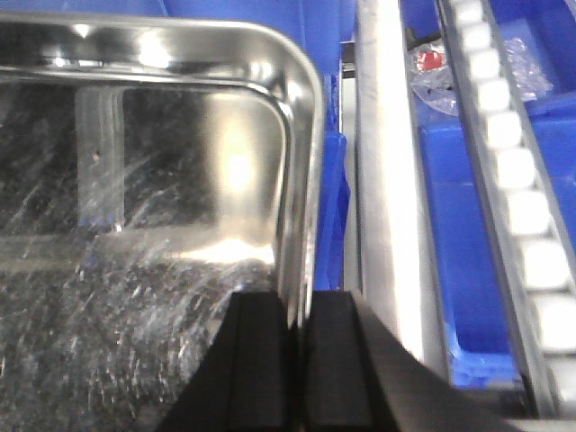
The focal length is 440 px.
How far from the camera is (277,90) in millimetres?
177

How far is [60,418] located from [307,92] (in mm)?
141

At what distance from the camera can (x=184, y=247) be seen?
167 millimetres

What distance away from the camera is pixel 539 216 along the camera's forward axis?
0.268 metres

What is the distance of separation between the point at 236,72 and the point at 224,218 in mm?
58

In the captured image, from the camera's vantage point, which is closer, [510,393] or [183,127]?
[183,127]

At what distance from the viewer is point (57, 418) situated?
148 millimetres

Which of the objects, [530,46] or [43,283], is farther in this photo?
[530,46]

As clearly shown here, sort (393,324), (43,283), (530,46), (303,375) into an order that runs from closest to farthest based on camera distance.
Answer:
(303,375) → (43,283) → (393,324) → (530,46)

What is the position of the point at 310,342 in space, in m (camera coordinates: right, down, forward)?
(0.005, 0.029, 0.092)

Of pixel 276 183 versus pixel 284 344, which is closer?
pixel 284 344

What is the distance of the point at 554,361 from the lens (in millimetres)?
221

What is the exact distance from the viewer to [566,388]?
21.3cm

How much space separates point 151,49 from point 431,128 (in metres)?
0.750

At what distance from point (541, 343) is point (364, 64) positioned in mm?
214

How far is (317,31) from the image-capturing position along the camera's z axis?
42.9 cm

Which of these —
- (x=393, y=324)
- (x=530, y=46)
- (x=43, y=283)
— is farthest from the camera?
(x=530, y=46)

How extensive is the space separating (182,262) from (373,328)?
3.59 inches

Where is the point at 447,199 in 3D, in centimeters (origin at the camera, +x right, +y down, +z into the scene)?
(32.0, -0.4, 89.1)

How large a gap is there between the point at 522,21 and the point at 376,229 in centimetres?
112.2

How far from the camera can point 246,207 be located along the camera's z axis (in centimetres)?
17.0

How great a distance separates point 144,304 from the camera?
160 mm

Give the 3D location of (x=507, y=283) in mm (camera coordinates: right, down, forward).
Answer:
(125, 47, 254)
